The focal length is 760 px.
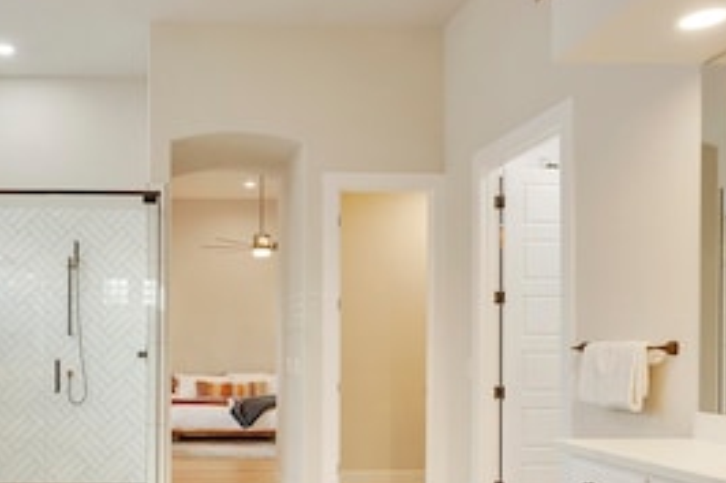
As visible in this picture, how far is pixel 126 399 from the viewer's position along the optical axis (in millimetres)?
4551

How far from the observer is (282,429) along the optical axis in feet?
18.1

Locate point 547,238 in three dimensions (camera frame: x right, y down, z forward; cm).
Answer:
(104, 2, 498)

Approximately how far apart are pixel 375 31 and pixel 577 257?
238 cm

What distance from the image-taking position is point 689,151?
3.25m

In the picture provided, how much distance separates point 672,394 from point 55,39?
14.2ft

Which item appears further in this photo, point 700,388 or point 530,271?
point 530,271

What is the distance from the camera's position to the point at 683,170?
3275mm

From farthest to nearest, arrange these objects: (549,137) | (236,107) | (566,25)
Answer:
1. (236,107)
2. (549,137)
3. (566,25)

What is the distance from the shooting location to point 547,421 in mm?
4789

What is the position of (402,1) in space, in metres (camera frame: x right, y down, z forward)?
(0.17, -1.45, 5.13)

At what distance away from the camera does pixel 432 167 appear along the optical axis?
5459mm

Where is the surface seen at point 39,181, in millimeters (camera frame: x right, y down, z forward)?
(-2548, -486, 5684)

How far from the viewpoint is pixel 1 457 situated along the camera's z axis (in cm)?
438

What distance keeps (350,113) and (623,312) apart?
2473mm

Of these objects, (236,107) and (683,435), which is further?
(236,107)

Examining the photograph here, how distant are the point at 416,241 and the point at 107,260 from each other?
2.95 m

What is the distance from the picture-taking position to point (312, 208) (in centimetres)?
520

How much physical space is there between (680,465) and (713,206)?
1118 mm

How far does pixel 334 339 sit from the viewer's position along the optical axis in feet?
16.7

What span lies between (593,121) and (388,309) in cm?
308

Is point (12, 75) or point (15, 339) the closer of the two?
point (15, 339)

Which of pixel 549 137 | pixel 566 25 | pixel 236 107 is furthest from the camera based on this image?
pixel 236 107
